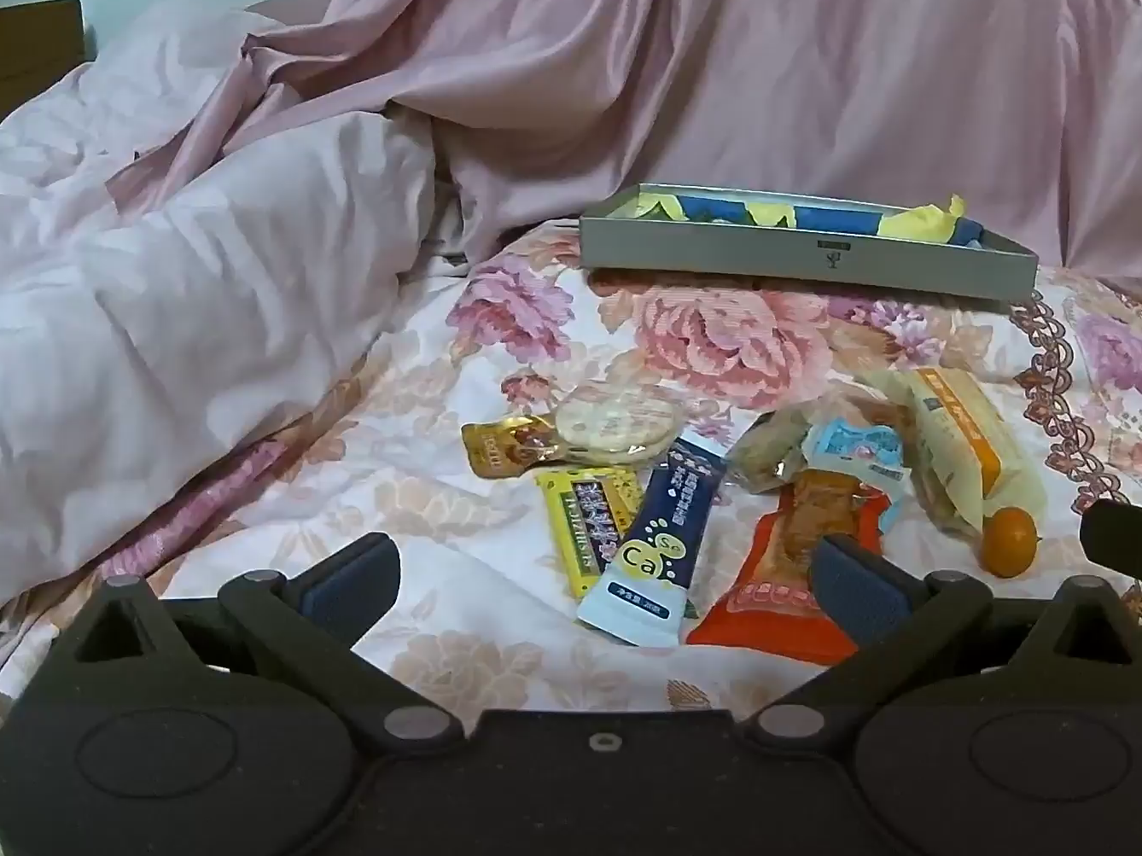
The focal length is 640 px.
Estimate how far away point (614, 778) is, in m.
0.05
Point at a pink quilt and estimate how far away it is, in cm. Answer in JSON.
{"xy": [129, 327], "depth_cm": 25.8}
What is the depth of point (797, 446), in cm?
35.2
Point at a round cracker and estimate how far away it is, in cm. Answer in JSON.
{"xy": [616, 424], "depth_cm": 36.2}
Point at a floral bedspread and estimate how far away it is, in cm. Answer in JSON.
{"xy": [427, 539], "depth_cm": 30.3}
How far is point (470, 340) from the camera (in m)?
0.48
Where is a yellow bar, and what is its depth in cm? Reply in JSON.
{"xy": [586, 530], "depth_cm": 31.2}
